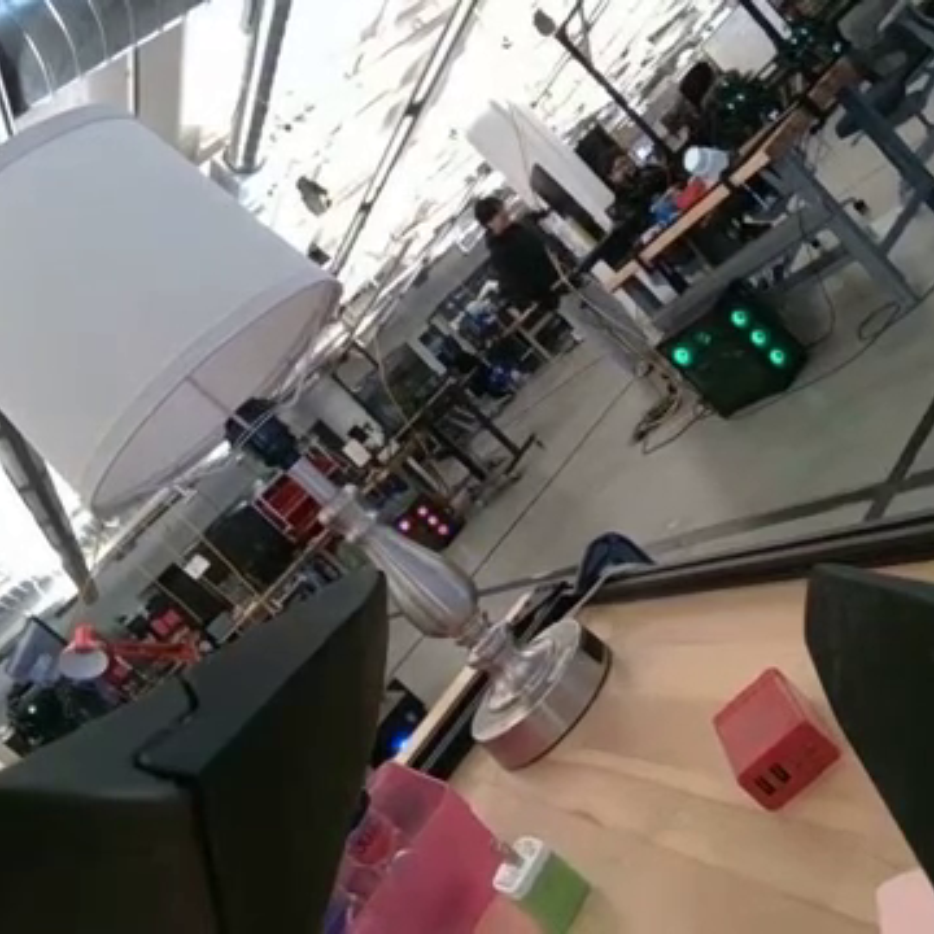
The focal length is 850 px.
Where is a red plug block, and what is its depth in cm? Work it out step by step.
Location: (782, 751)
Opposite edges: (736, 699), (809, 784)
Size in pixels = √((809 − 736)² + (784 − 699)²) = 112 px
Physical size ≈ 5.5 cm
Depth = focal length × physical size ÷ size in pixels = 850 × 5.5 ÷ 112 = 41.7 cm
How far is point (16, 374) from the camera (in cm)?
55.8
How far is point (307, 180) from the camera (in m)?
4.616
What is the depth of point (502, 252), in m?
3.800
